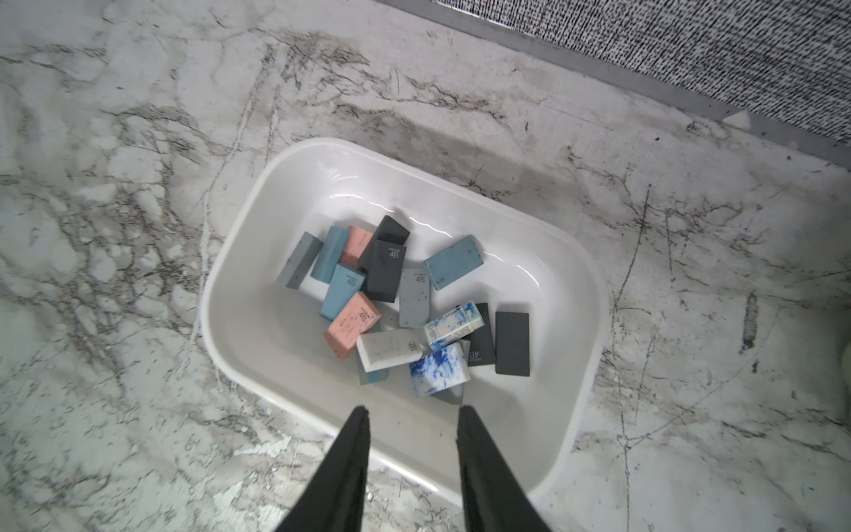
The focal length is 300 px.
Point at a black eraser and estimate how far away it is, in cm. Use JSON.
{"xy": [388, 253], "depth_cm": 23.8}
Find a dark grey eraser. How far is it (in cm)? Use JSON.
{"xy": [512, 322], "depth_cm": 23.6}
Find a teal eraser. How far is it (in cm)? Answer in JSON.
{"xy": [338, 235], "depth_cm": 24.6}
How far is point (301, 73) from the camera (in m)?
0.305
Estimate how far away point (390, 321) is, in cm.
25.1
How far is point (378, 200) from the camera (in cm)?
26.0
